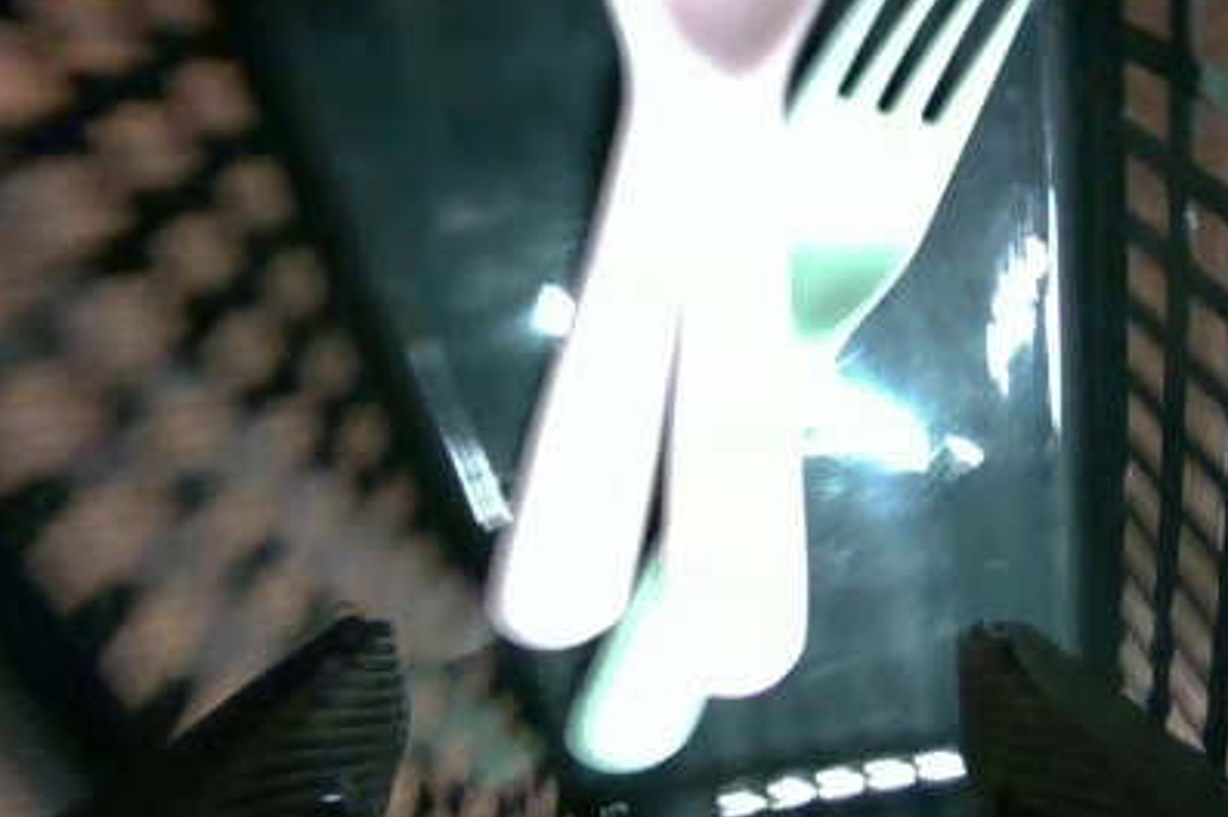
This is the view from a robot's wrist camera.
Query: I'm wondering whether the white handle located at x=570, y=549 is less wide than 4 cm. Write 1 for yes and 0 for no.
Result: 1
Query: i need the depth for the white handle located at x=570, y=549
Measure in centimetres. Digits only.
Result: 16.8
